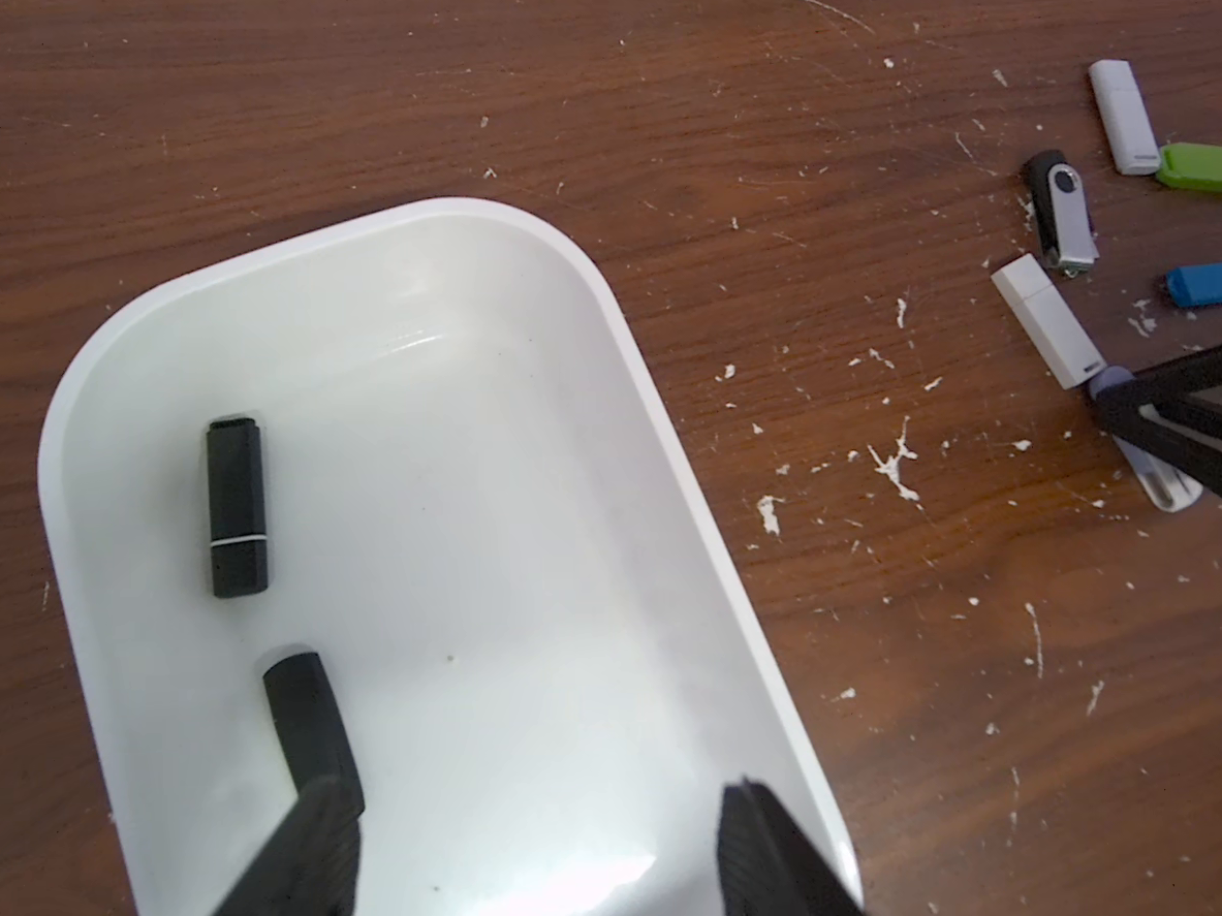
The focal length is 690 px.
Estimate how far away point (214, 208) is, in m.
0.274
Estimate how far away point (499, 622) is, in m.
0.246
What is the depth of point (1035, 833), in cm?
25.5
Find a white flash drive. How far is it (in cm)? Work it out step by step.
Location: (1124, 115)
Edge pixels: (1108, 59), (1142, 175)
Size in the image = √((1142 - 1108)² + (175 - 59)²) = 121 px
Physical size ≈ 5.9 cm
Distance = focal length · physical size / size in the image = 690 · 5.9 / 121 = 33.6 cm
